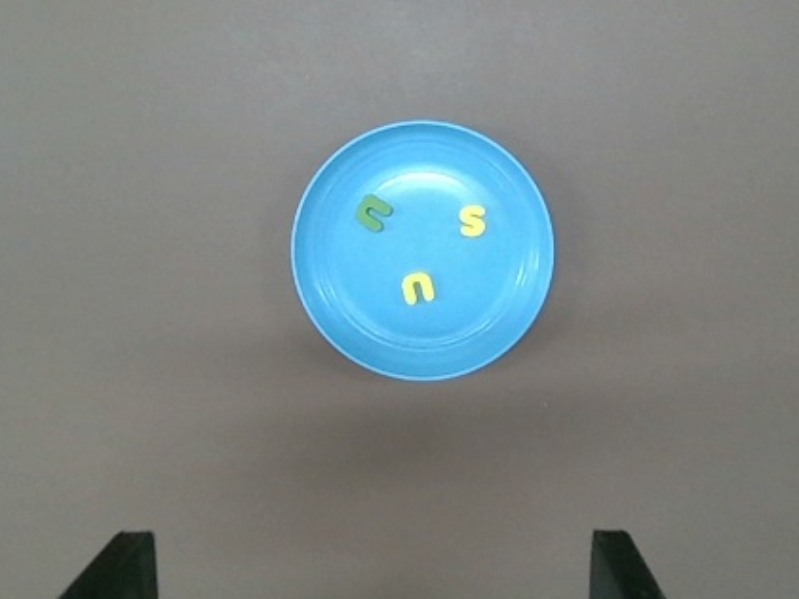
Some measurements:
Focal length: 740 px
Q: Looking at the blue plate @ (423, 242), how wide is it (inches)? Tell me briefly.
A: About 7.7 in.
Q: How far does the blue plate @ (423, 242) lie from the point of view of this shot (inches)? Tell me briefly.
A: About 22.5 in from the camera.
